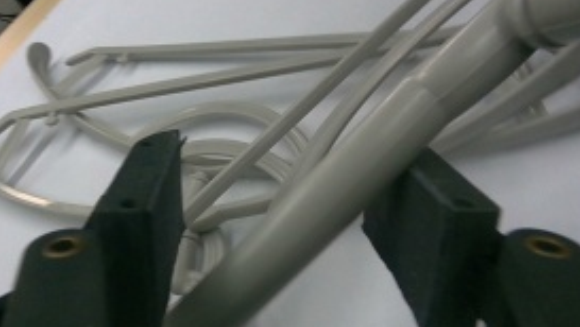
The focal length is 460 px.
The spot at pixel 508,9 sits 82mm from the camera.
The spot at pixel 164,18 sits 368mm from the camera.
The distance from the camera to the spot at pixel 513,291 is 67mm.
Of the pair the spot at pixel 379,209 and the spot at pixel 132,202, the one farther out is the spot at pixel 379,209.
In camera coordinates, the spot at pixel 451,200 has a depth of 77mm.
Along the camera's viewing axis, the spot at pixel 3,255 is 252mm out.
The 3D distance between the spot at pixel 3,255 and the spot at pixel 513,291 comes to 272mm.
